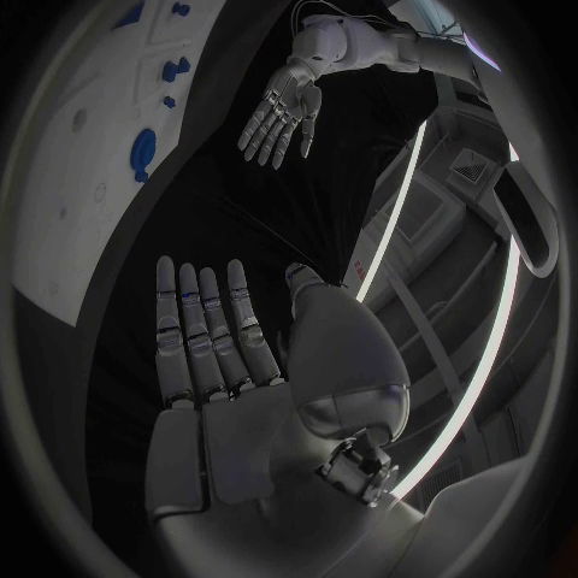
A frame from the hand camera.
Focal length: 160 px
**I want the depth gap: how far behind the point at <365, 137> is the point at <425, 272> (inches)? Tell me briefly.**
Around 29.2 inches, I think.

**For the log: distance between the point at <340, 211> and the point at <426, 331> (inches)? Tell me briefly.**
It comes to 51.6 inches.

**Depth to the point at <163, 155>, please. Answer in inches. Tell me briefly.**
It's 11.1 inches away.

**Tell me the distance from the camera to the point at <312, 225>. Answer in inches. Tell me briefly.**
About 38.3 inches from the camera.

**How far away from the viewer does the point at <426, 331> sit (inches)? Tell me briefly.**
Estimated at 48.3 inches.

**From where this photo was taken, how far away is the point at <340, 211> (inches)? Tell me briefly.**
I'd say 39.5 inches.

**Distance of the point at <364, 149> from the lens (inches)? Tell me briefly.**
35.1 inches.

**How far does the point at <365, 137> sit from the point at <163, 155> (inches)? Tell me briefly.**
I get 46.1 inches.

